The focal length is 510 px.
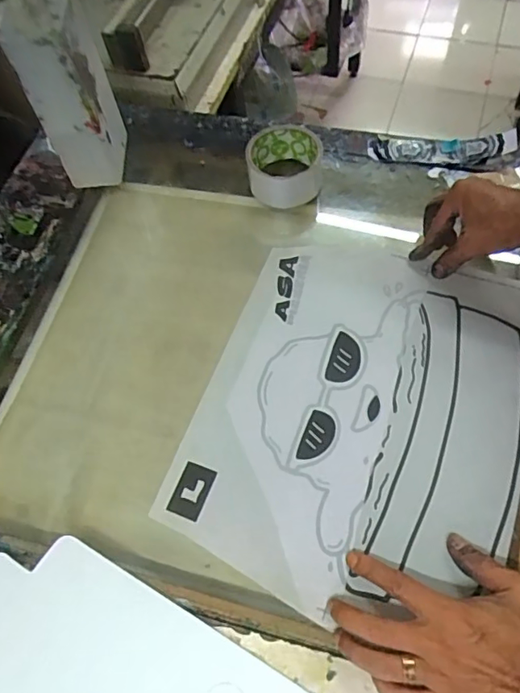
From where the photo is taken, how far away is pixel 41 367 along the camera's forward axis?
0.552m

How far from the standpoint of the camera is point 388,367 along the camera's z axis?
0.500 meters

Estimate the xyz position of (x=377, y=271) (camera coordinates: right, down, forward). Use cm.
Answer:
(12.8, -8.2, 55.4)

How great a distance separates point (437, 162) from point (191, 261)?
1.050ft

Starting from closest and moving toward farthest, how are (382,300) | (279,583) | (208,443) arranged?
(279,583) → (208,443) → (382,300)

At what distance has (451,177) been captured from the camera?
607mm

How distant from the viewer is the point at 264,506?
0.453 metres

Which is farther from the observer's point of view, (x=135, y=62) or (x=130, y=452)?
(x=135, y=62)

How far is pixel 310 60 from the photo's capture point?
1525 mm

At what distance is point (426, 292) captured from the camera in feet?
1.755

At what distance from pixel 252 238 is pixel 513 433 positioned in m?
0.360

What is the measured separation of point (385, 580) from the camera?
15.77 inches

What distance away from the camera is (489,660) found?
0.354m

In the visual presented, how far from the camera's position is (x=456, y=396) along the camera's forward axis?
0.489 metres

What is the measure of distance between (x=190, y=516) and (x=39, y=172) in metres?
0.462

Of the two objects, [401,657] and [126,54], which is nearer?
[401,657]

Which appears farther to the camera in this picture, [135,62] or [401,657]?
[135,62]

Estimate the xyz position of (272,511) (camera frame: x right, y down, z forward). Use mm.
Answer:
(11, 145, 451)

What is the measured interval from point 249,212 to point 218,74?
29.5 cm

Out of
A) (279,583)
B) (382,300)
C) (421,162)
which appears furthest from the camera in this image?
(421,162)

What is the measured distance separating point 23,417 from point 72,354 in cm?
8.2

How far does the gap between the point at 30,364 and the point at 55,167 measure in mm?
257

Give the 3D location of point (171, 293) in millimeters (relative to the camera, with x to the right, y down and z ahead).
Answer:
(-104, -62, 606)
